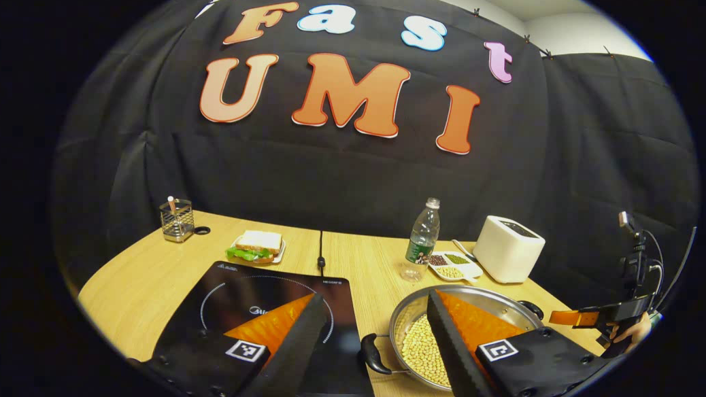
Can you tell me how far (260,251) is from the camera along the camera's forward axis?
451 mm

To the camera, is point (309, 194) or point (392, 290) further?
point (309, 194)

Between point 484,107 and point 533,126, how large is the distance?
8.75 inches

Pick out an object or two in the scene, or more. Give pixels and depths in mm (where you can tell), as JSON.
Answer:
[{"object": "booth wall", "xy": [582, 156]}, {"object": "bottle", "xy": [422, 237], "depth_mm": 440}, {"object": "induction cooktop", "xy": [256, 295], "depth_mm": 292}]

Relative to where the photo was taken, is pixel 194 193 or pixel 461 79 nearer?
pixel 461 79

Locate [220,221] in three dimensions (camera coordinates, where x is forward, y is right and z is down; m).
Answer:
(0.623, -0.443, 0.087)

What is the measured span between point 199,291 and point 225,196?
57.8cm

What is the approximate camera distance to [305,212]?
766mm

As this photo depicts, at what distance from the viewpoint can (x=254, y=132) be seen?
0.666m

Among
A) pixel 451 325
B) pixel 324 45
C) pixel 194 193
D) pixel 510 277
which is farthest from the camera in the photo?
pixel 194 193

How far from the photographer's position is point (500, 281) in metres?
0.437

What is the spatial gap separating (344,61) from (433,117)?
1.201 feet

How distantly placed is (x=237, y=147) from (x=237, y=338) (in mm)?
757

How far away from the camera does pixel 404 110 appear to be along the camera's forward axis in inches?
25.21

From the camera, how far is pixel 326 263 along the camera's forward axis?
51.2 centimetres

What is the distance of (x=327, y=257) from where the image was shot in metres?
0.537

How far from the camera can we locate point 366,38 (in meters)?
0.560

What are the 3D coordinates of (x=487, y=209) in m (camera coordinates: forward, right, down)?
(0.726, 0.518, 0.046)
